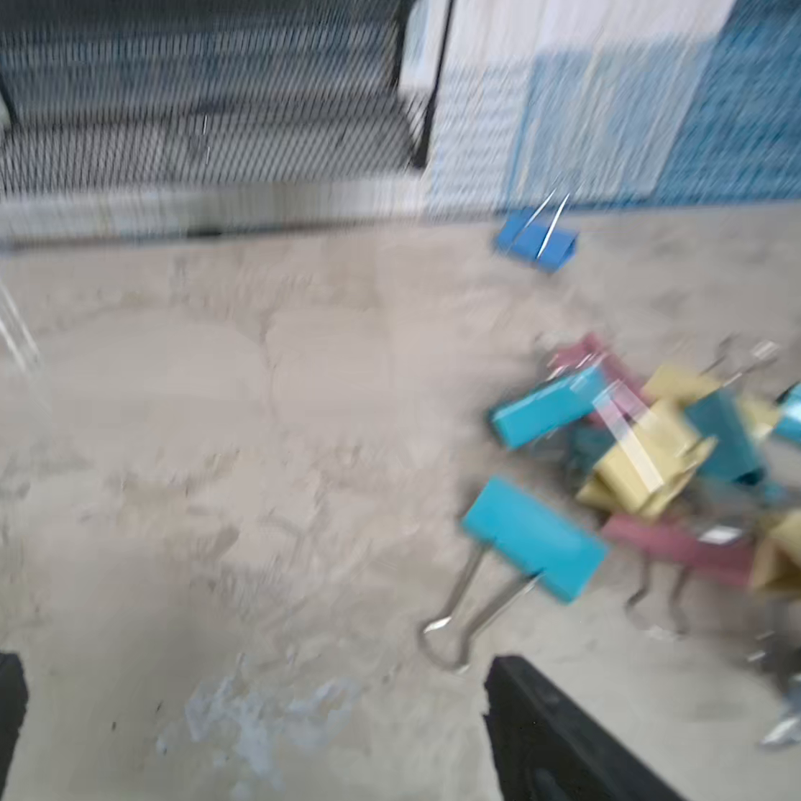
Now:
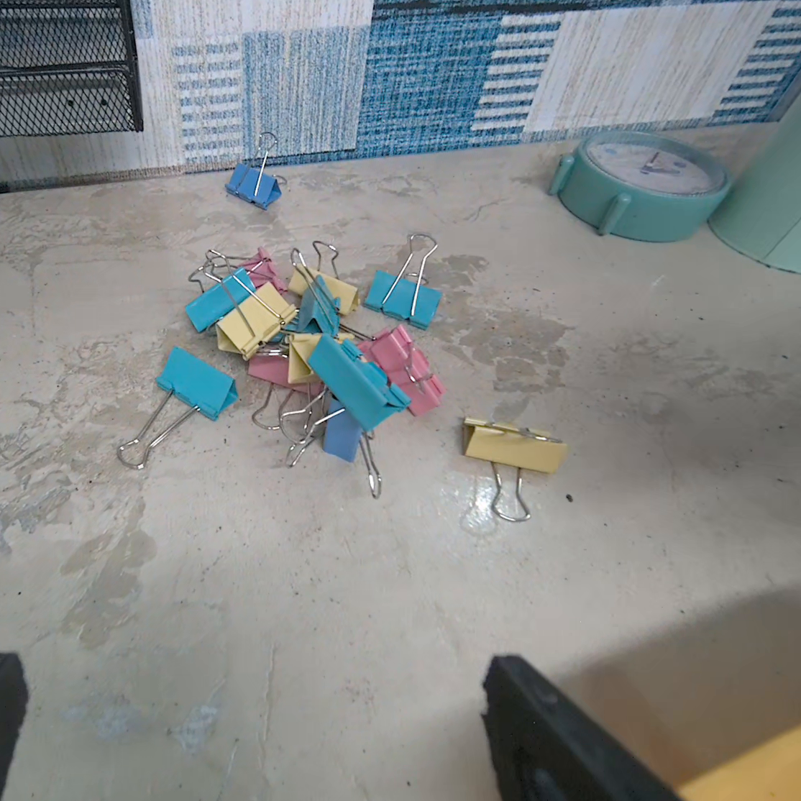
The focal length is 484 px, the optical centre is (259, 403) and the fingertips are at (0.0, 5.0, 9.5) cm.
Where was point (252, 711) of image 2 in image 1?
out of view
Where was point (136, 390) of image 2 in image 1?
[428, 528]
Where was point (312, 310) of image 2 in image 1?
[743, 456]
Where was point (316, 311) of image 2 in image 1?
[752, 458]
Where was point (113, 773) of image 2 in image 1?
out of view
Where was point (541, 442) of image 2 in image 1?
out of view
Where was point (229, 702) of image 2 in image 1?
out of view
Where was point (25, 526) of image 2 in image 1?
[300, 742]
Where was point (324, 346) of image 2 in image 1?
out of view
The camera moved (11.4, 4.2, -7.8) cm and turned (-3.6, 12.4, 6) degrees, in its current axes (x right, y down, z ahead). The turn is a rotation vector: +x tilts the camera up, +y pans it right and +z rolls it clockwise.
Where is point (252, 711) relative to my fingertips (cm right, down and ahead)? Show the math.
Same point in image 1: out of view, so can't triangulate
Depth by eye ~ 20.9 cm
Right of the camera ~ -0.3 cm
Down from the camera ~ 12.5 cm
Offset = (right, down, depth) - fingertips = (-0.3, 12.5, 20.9) - (0.0, 5.0, 9.5) = (-0.3, 7.5, 11.4) cm
Would closing now pinch that exact spot? no
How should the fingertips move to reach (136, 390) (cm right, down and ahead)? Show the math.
Same point in image 1: (428, 528)
Lens distortion: small
Without the rotation = (428, 528) rotated by (3.6, -12.4, -6) degrees = (326, 479)
Disparity in x = 326 - 136 = 190 px
Pixels from centre = 326 - 259 = 67 px
Depth = (focal length * move right - pixels from centre * move ahead) / disparity = (484 * 11.4 - 67 * (-7.8)) / 190 = (5517.6 - (-522.6)) / 190 = 6040.2 / 190 = 31.8 cm
Right of the camera = (x - centre x) * depth / focal length = (136 - 259) * 31.8 / 484 = -8.1 cm
Down from the camera = (y - centre y) * depth / focal length = (390 - 403) * 31.8 / 484 = -0.9 cm
Offset = (right, down, depth) - fingertips = (-8.1, -0.9, 31.8) - (0.0, 5.0, 9.5) = (-8.1, -5.9, 22.3) cm
Would closing now pinch that exact spot? no
